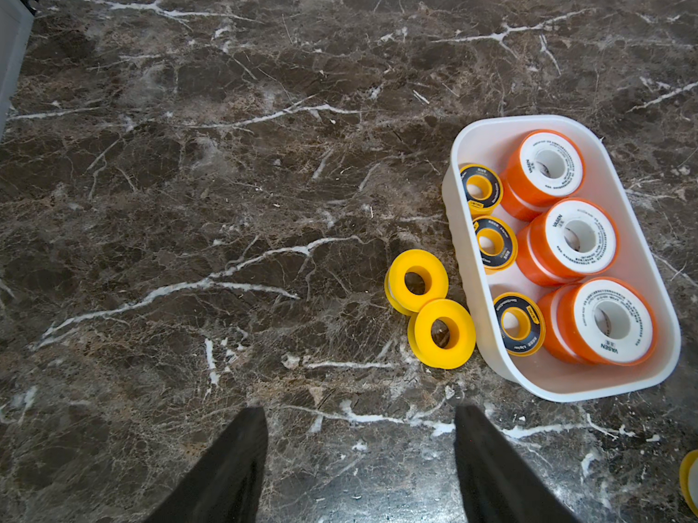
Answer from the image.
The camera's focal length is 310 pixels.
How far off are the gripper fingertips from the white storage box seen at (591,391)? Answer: 237 mm
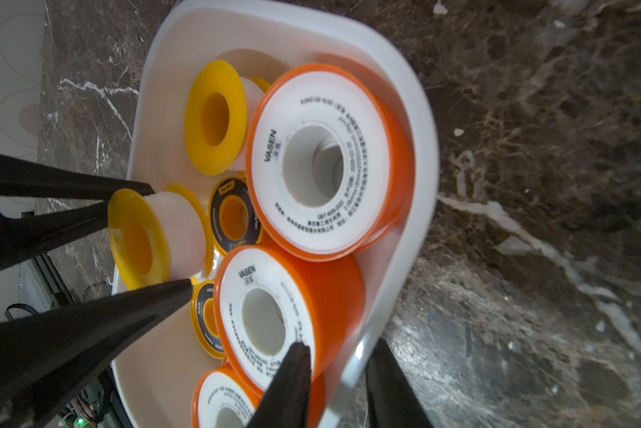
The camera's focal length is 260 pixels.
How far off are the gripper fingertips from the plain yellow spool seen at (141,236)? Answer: 114 mm
